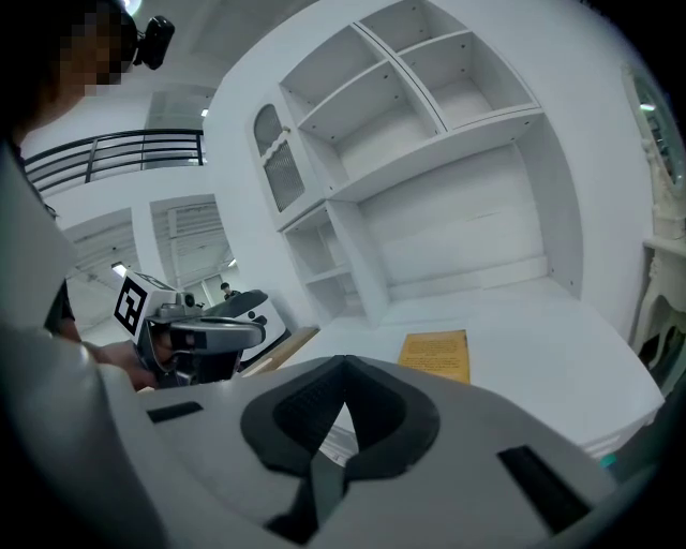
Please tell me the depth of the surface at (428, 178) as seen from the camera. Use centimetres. 53.9 cm
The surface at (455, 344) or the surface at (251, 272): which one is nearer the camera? The surface at (455, 344)
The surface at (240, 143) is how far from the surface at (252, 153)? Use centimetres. 89.2 cm
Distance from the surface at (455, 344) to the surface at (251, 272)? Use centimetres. 174.1 cm
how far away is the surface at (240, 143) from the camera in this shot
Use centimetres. 107.3 cm
